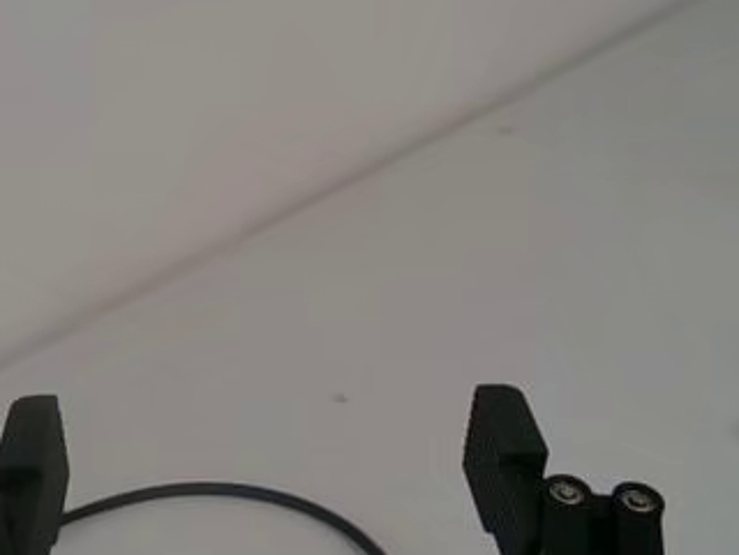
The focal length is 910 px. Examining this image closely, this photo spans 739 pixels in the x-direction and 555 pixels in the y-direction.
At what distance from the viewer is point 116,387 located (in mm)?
447

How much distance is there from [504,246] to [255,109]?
0.551 feet

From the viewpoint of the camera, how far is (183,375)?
44.9cm

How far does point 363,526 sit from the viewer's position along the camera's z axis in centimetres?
34.8

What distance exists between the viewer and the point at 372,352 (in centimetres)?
44.8

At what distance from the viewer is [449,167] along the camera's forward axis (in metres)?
0.641

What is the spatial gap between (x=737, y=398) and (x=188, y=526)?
23.2cm

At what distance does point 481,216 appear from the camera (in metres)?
0.568

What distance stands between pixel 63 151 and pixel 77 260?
0.060 meters

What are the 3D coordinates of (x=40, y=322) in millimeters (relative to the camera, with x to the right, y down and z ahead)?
(-179, 24, 477)

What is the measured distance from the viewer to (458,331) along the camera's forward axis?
0.457 metres

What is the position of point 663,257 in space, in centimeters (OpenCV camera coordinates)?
(15.3, -0.9, 50.8)

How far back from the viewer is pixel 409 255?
53.1cm

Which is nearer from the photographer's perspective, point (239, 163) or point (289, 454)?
point (289, 454)

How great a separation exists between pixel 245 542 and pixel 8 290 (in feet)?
0.672

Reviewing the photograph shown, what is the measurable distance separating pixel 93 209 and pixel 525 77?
37.9 cm

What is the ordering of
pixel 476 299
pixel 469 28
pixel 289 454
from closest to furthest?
1. pixel 289 454
2. pixel 476 299
3. pixel 469 28

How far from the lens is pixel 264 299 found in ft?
1.661

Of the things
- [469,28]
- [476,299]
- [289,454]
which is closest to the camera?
[289,454]

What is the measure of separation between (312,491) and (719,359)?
0.621 ft

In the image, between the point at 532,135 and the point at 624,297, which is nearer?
the point at 624,297

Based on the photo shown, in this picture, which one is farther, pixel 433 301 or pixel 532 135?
pixel 532 135

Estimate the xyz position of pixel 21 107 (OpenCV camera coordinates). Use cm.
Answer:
(-17.4, -8.6, 44.5)
